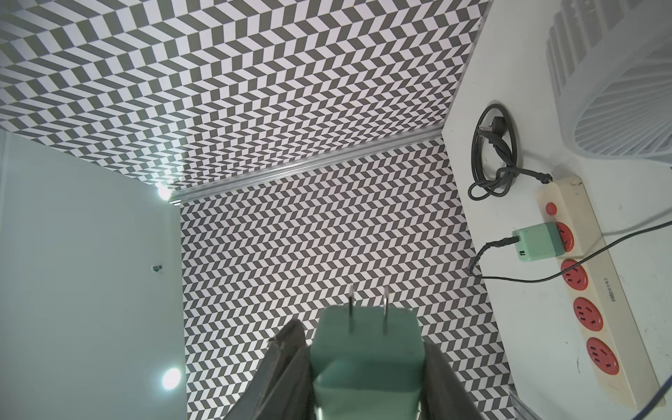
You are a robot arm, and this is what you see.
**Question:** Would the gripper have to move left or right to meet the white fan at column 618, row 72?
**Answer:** Right, that's it.

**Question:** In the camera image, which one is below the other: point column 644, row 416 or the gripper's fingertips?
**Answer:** Point column 644, row 416 appears below the gripper's fingertips in the camera image.

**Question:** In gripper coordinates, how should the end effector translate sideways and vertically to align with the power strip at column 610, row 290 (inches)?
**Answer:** It's 11.1 inches to the right and 3.6 inches down in the gripper's frame.

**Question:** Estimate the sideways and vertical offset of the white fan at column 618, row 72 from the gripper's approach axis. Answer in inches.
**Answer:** The in-plane displacement from the gripper axis to the white fan at column 618, row 72 amounts to 4.9 inches to the right and 3.8 inches up.

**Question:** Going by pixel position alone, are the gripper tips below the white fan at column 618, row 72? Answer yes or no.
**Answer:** Yes.

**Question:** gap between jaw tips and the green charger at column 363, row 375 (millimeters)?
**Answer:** Distance is 28 millimeters.

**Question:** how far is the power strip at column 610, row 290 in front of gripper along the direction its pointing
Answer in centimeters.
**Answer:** 13.6 centimeters along the approach axis.

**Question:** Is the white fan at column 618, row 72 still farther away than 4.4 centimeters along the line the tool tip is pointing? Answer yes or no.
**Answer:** yes

